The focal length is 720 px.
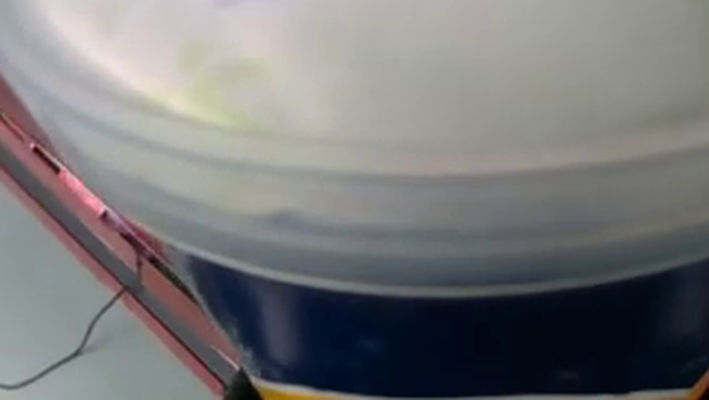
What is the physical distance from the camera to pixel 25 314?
1459 millimetres

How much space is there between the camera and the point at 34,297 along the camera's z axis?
147.6 cm

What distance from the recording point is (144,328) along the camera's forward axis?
1419mm

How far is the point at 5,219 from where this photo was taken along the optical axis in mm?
1577

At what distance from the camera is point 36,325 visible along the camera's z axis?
1.442 metres

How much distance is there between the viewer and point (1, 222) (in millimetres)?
1575
